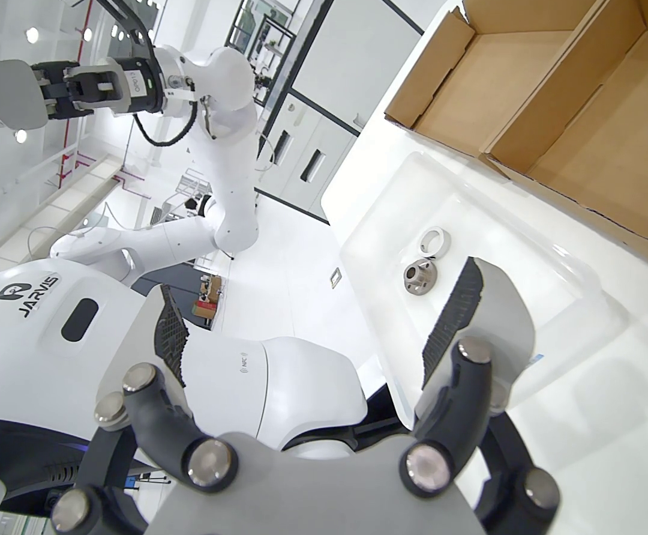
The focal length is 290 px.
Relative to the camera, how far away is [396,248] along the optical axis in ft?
1.630

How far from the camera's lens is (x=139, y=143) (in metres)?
5.484

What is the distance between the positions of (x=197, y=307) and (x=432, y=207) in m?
4.228

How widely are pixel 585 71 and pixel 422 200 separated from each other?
0.773 feet

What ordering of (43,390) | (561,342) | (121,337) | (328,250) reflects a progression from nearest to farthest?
(561,342)
(43,390)
(121,337)
(328,250)

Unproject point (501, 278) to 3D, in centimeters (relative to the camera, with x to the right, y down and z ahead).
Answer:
(5.4, 0.3, 8.7)

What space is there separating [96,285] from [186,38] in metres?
6.421

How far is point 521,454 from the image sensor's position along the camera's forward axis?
7.3cm

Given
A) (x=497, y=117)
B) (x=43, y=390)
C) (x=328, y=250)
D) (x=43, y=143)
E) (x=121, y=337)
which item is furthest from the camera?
(x=43, y=143)

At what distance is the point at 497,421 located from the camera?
8.0 centimetres

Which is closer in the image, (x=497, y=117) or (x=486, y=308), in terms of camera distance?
(x=486, y=308)

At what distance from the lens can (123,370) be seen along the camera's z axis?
0.082 metres

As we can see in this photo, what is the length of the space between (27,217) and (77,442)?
6806mm

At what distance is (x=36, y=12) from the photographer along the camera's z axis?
3420 mm

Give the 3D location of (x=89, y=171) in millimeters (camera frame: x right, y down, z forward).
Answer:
(-4638, -1895, 5467)

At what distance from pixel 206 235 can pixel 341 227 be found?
13.90 inches

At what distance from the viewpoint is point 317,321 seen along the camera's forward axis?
2.247 meters

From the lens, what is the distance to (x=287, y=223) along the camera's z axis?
3687 mm

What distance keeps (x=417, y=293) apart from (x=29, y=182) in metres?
6.783

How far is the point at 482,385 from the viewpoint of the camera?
68mm

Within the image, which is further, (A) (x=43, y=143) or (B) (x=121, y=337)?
(A) (x=43, y=143)

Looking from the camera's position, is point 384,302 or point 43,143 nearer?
point 384,302

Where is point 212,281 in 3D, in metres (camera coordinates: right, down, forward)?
(-1.755, 0.212, 4.418)
